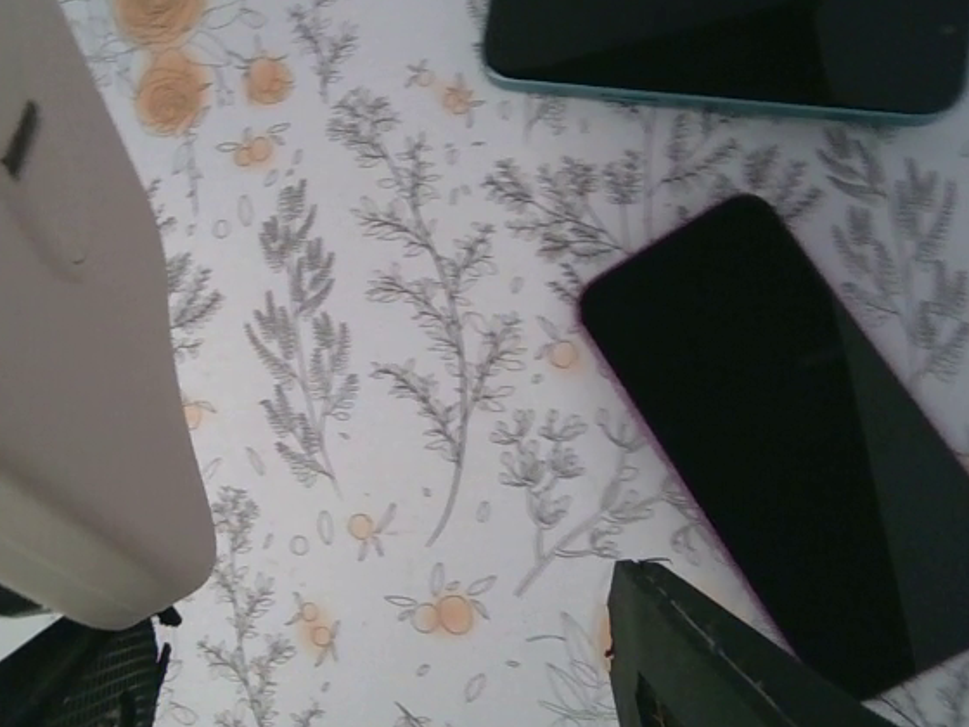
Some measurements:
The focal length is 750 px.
Query: 30 millimetres: is the phone near <881, 561> wider than that?
Result: Yes.
Query: Tell me how long the phone near <881, 561> is, end to end. Give it in millimeters. Number only.
Result: 146
